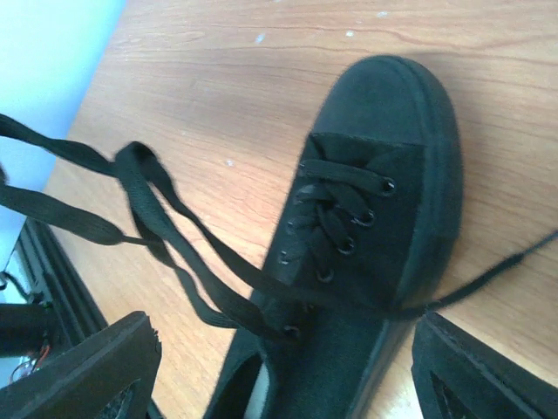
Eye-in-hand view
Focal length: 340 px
What's the camera-distance offset of pixel (82, 257) beyond pixel (389, 68)?
Answer: I'd say 27.4 centimeters.
What's the camera-distance offset of pixel (187, 97) beyond pixel (315, 367)?
Answer: I'd say 21.4 centimeters.
What's the camera-distance offset of pixel (23, 278) beyond pixel (181, 318)?
Answer: I'd say 27.7 centimeters.
